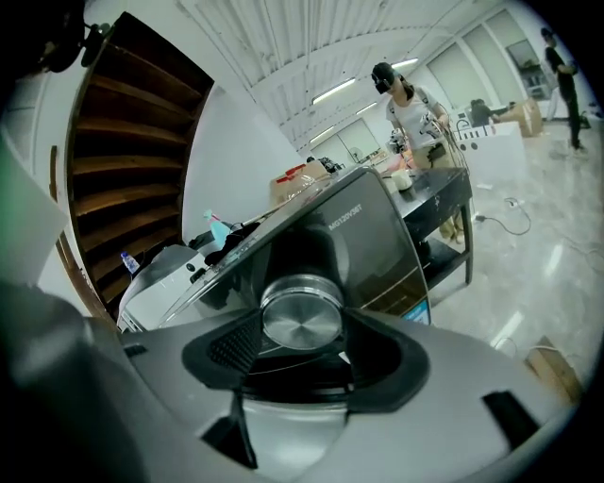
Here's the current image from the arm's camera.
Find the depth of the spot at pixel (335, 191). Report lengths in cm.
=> 8.9 cm
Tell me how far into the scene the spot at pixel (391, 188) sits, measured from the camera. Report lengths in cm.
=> 77.4 cm
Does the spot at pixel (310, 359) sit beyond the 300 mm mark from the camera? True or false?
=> false
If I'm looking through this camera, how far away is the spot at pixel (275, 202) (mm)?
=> 1280 mm
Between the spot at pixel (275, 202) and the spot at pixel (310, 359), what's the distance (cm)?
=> 126.5 cm
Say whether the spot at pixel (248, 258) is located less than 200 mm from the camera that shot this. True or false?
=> true
